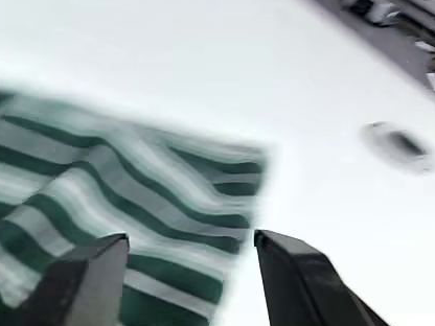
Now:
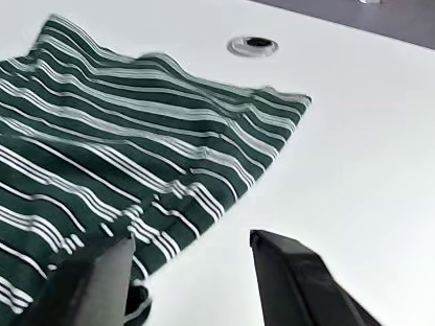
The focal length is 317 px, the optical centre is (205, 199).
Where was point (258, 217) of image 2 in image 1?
out of view
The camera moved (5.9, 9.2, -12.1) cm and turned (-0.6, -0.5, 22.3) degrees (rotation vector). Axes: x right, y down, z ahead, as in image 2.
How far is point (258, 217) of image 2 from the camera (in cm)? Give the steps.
Match in image 1: out of view, so can't triangulate
Depth by eye: about 19.2 cm
